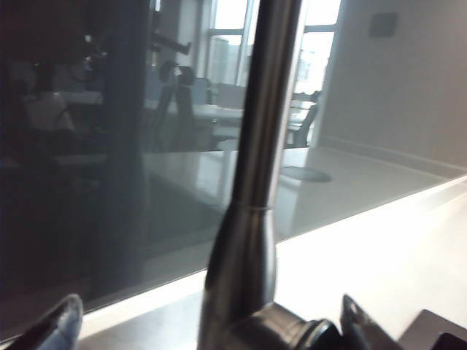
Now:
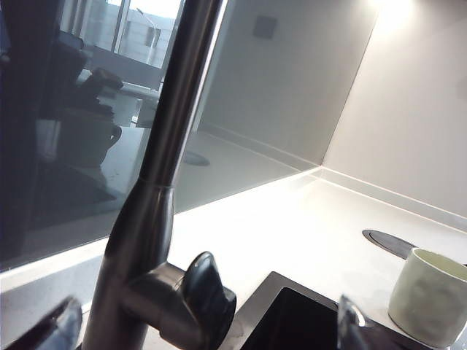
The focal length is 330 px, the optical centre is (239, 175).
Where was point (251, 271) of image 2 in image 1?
[394, 309]
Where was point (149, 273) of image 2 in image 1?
[253, 315]
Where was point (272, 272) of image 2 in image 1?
[423, 310]
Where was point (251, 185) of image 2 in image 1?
[384, 200]
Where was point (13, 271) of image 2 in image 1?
[120, 304]
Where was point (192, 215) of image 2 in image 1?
[312, 238]
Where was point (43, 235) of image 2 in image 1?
[152, 265]
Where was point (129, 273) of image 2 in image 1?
[229, 315]
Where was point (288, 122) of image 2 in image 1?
[426, 121]
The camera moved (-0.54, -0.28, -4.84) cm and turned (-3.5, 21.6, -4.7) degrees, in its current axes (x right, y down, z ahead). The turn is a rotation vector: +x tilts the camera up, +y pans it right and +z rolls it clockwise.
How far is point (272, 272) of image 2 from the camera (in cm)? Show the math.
Match in image 1: (423, 310)
Lens distortion: small
With the camera's turn undone = (423, 310) rotated by (3.5, -21.6, 4.7) degrees = (272, 281)
Parallax in y = 281 − 272 = 9 px, too small to triangulate
Estimated depth ≈ 45.3 cm
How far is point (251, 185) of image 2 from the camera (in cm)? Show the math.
Match in image 1: (384, 200)
Lens distortion: small
With the camera's turn undone = (384, 200) rotated by (3.5, -21.6, 4.7) degrees = (250, 184)
Parallax in x = 250 − 251 = -1 px, too small to triangulate
Estimated depth ≈ 68.0 cm
